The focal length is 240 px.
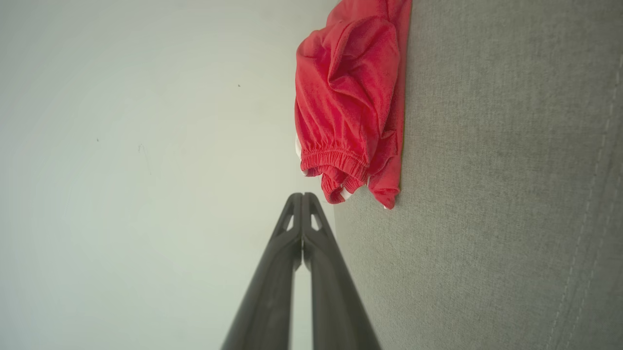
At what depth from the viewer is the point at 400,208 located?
0.211m

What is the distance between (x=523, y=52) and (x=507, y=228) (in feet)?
0.306

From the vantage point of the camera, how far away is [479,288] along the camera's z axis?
15.6 centimetres

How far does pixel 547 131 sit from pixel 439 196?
0.243ft

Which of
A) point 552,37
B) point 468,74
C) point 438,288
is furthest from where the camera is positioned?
point 438,288

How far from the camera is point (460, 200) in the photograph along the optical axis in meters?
0.156

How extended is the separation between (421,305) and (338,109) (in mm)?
183

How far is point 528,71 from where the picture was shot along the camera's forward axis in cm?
10.9

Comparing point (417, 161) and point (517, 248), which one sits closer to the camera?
point (517, 248)

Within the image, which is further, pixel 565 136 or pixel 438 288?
pixel 438 288

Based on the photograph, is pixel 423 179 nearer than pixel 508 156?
No

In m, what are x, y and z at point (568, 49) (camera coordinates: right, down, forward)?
(0.110, -0.053, 0.094)

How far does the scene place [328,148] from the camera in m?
0.209

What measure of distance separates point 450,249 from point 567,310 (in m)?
0.066

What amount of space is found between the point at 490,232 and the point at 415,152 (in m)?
0.071

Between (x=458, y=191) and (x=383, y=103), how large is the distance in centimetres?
7.8

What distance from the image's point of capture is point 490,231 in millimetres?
142

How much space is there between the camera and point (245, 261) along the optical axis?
0.552m

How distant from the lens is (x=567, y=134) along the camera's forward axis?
0.334ft

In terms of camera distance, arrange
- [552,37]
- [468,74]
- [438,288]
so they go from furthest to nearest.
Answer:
[438,288], [468,74], [552,37]

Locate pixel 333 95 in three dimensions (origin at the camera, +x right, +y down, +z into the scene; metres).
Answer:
(0.018, -0.061, 0.185)

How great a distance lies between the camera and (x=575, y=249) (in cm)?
10.7

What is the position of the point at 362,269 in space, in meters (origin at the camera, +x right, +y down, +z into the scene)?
(0.067, 0.121, 0.303)
